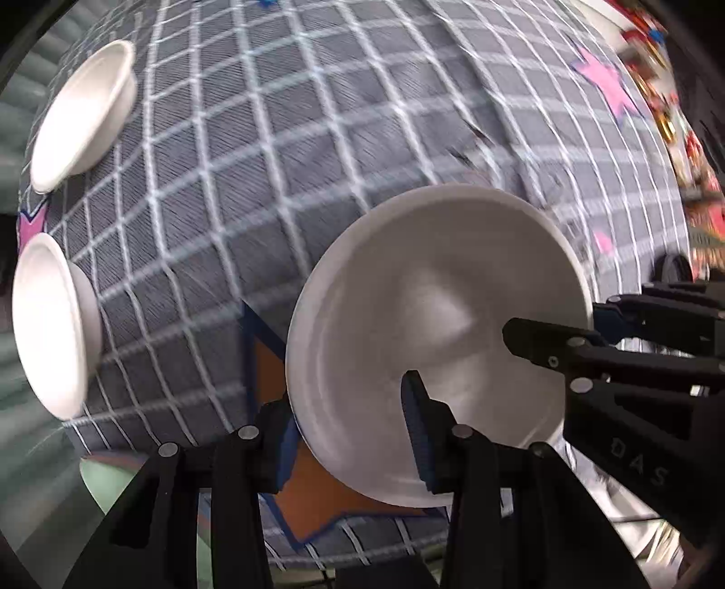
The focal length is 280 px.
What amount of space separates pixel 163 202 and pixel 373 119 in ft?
0.58

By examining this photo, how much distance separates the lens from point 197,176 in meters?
0.17

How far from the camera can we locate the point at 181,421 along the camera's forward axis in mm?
198

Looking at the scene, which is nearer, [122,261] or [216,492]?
[216,492]

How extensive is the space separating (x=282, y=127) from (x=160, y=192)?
11.3cm

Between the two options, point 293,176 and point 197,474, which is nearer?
point 197,474

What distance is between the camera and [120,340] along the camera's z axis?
18.5 centimetres

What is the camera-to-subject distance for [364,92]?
16.6cm

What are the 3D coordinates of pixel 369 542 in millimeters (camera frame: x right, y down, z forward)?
(12, 255, 220)

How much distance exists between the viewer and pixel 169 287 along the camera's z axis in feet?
0.60

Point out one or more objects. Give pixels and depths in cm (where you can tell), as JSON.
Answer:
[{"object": "checked cloth", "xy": [281, 149], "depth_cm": 17.3}, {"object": "plate", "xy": [434, 326]}]

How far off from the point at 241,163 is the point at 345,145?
0.256 feet

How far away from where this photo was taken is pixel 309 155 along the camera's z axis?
0.17 metres

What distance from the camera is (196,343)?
0.19m

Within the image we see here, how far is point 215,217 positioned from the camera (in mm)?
178

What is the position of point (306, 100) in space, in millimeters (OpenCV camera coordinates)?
(-39, -156, 166)

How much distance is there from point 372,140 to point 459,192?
0.329ft
